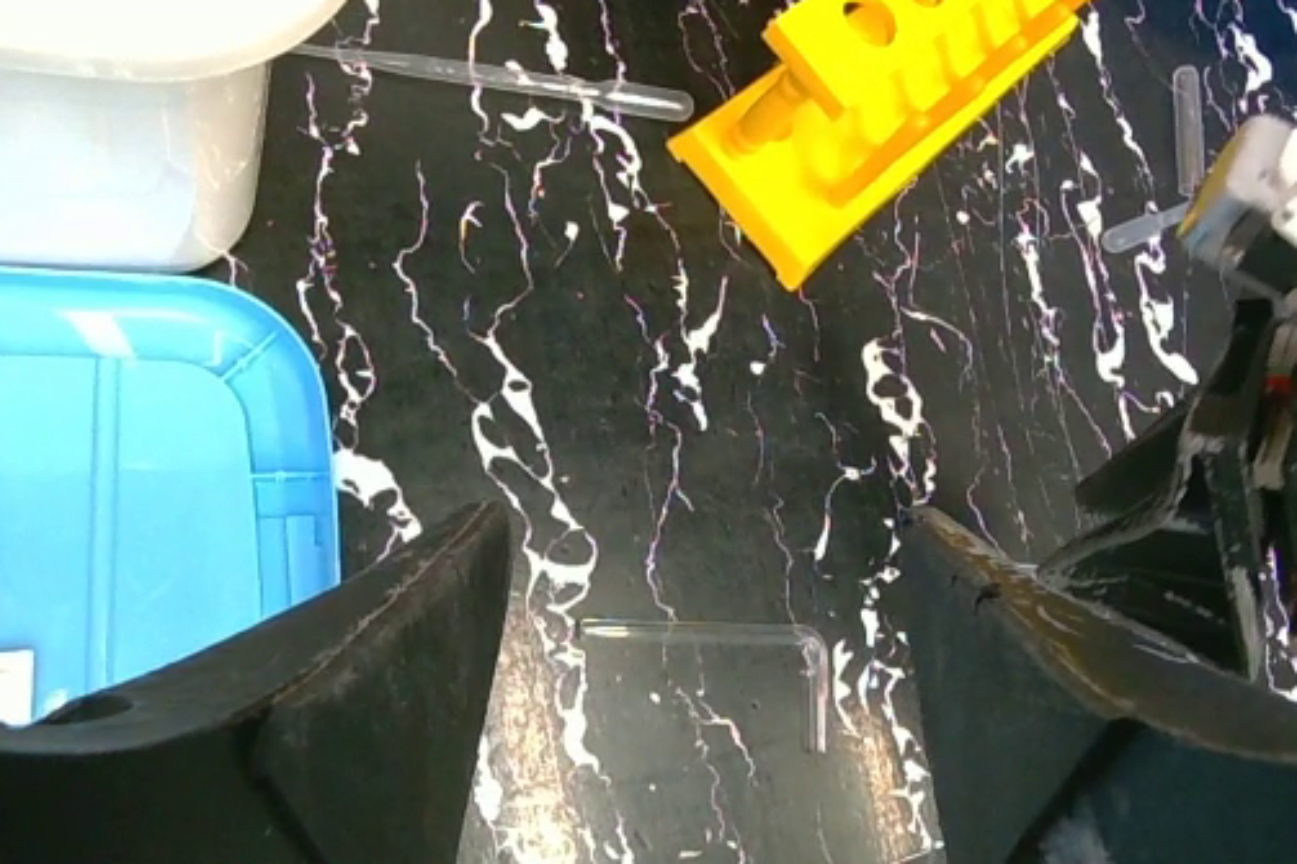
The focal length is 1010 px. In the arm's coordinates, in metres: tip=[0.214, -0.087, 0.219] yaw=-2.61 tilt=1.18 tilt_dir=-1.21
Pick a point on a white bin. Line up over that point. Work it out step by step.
White bin: at (70, 114)
Spot straight below the gripper: (459, 612)
Offset right in the picture ~ -0.109 m
Offset up in the picture ~ 0.091 m
Picture right, in the arm's axes = (cos(yaw), sin(yaw)) = (cos(-2.61), sin(-2.61)) = (-0.862, -0.507)
Picture up, in the arm's axes = (-sin(yaw), cos(yaw)) = (0.507, -0.862)
Move = offset right * picture right + offset up * picture up = -0.109 * (-0.862, -0.507) + 0.091 * (0.507, -0.862) = (0.140, -0.023) m
Target = tip + move = (0.214, -0.087) + (0.140, -0.023) = (0.354, -0.110) m
Distance to move = sqrt(0.140**2 + (-0.023)**2) = 0.142 m
Lined up before the move (within 0.02 m)? 0.142 >= 0.02, so no
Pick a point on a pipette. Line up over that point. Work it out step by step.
Pipette: at (633, 99)
Spot straight below the gripper: (459, 612)
Offset right in the picture ~ 0.052 m
Offset up in the picture ~ 0.206 m
Picture right, in the arm's axes = (cos(yaw), sin(yaw)) = (cos(-2.61), sin(-2.61)) = (-0.862, -0.507)
Picture up, in the arm's axes = (-sin(yaw), cos(yaw)) = (0.507, -0.862)
Move = offset right * picture right + offset up * picture up = 0.052 * (-0.862, -0.507) + 0.206 * (0.507, -0.862) = (0.060, -0.204) m
Target = tip + move = (0.214, -0.087) + (0.060, -0.204) = (0.274, -0.291) m
Distance to move = sqrt(0.060**2 + (-0.204)**2) = 0.213 m
Lined up before the move (within 0.02 m)? 0.213 >= 0.02, so no
